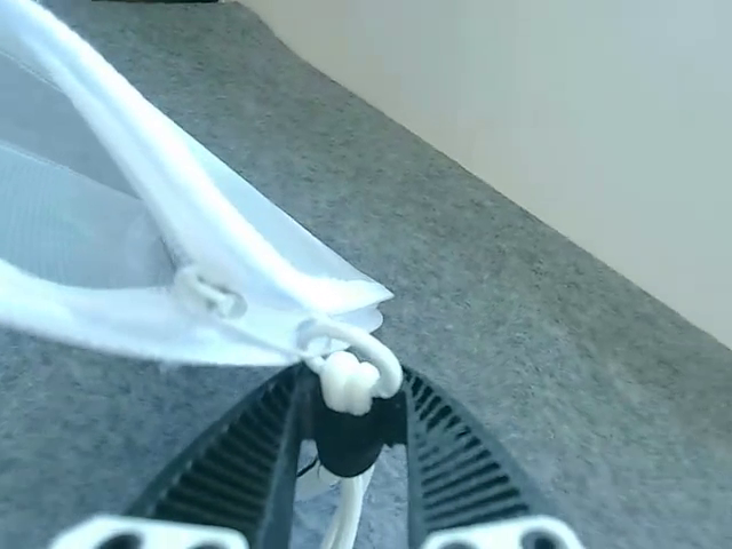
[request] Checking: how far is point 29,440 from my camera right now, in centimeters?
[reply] ~18 cm
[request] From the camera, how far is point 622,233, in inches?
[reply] ~16 in
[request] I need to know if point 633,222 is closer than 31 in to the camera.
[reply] yes
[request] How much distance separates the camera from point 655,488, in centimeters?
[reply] ~25 cm
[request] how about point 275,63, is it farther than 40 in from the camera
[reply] no
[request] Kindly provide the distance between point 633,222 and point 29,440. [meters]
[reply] ~0.39 m
